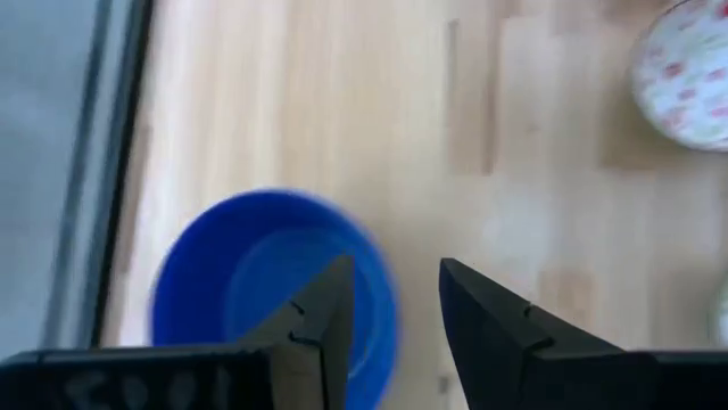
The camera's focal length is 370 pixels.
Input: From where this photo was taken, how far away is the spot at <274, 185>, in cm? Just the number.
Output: 38.6
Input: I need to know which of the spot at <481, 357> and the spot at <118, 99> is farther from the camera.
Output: spot at <118, 99>
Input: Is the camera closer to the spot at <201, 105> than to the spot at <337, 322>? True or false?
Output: False
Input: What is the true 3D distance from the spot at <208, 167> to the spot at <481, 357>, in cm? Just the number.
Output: 39.1
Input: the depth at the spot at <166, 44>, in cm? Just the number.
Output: 43.5
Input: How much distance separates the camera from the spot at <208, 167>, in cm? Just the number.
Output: 40.5
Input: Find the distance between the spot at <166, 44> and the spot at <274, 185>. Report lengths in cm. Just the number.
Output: 22.7
